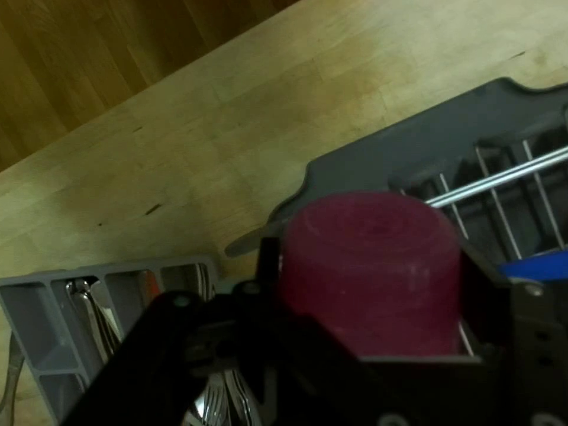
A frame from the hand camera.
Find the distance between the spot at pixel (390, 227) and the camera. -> About 144 mm
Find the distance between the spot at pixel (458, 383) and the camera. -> About 89 mm
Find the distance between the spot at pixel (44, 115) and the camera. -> About 1430 mm
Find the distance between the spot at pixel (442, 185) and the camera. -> About 363 mm
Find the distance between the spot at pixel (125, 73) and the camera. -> About 1333 mm
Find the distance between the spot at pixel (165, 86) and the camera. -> About 393 mm
